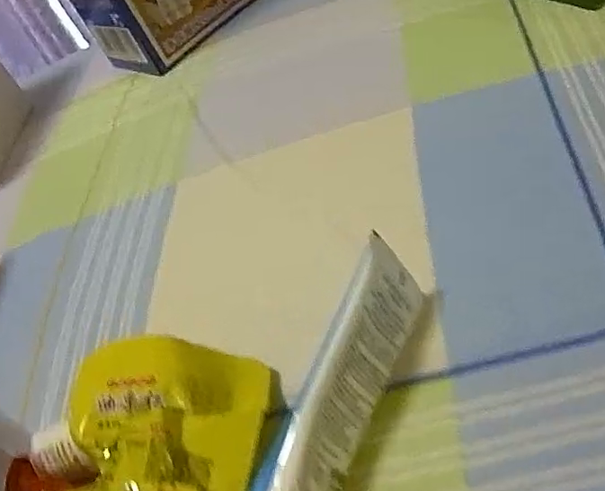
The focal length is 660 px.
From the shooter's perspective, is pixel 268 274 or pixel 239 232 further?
pixel 239 232

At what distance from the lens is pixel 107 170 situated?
17.71 inches

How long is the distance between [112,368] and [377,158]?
6.83 inches

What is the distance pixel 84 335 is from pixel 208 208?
0.098 metres

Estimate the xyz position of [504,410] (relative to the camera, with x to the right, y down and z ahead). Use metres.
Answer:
(0.074, 0.059, 0.231)

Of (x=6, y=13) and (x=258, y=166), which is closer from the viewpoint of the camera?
(x=258, y=166)

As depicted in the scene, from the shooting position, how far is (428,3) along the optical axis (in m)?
0.440

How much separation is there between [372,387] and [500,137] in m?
0.154

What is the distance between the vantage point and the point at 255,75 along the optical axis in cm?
45.6

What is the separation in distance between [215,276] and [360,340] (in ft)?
0.390

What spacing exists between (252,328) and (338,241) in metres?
0.058

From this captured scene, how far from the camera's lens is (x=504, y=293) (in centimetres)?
26.4

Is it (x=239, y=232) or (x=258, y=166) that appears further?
(x=258, y=166)

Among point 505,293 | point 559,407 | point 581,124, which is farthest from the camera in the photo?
point 581,124

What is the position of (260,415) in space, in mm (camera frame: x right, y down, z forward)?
(-16, 64, 250)

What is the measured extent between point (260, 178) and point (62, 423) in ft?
0.559

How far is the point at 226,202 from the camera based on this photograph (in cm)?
37.3

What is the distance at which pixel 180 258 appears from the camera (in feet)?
1.167

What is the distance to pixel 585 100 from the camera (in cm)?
32.1

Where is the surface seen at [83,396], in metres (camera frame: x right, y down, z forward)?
(-0.088, 0.057, 0.252)

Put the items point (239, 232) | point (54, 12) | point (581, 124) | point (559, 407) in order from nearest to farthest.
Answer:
point (559, 407)
point (581, 124)
point (239, 232)
point (54, 12)

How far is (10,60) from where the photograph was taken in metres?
1.535

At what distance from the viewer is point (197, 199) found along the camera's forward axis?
1.263 feet
